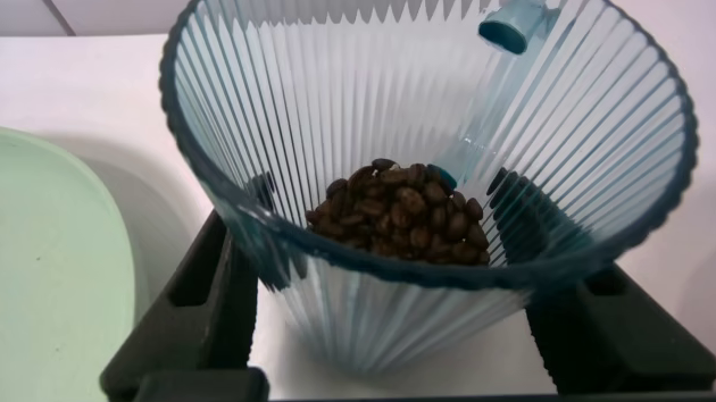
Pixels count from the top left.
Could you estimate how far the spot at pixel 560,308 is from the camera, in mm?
Around 83mm.
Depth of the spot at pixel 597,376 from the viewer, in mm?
Around 71mm.
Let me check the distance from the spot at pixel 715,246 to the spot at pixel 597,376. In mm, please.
Around 144mm.
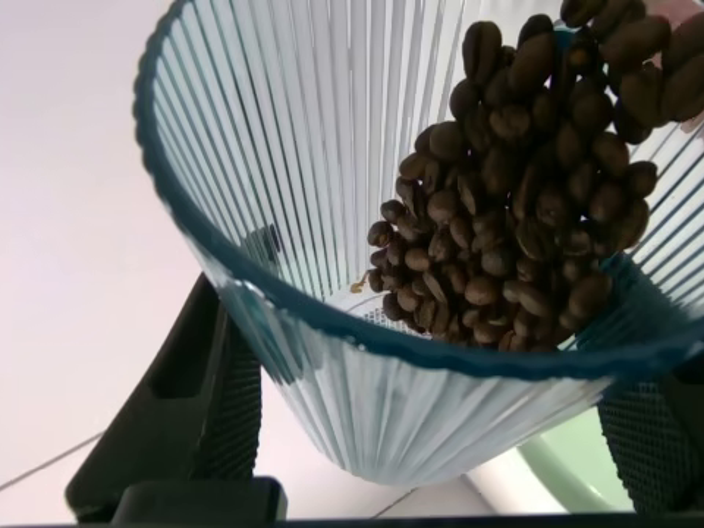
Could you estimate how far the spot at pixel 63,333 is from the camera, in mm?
Around 404mm.
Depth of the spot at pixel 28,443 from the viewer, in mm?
Around 442mm.
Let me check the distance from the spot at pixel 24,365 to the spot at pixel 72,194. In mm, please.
Around 162mm.
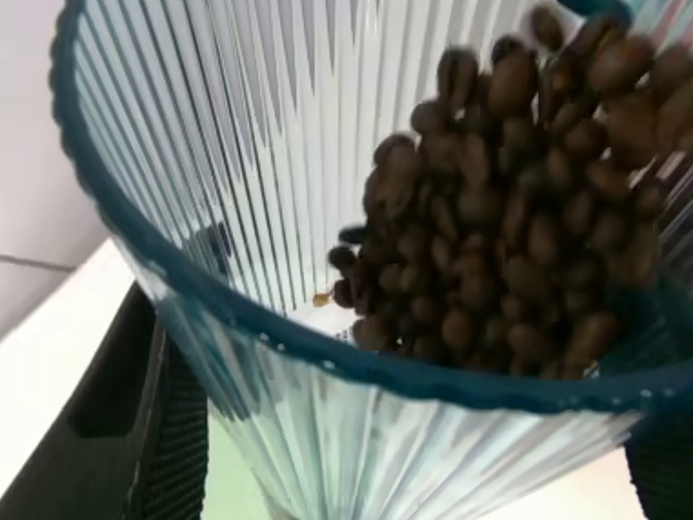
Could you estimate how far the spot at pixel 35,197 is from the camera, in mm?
Around 413mm.
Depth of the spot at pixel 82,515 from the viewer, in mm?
Around 66mm.
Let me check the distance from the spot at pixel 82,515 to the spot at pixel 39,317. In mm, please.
Around 439mm.
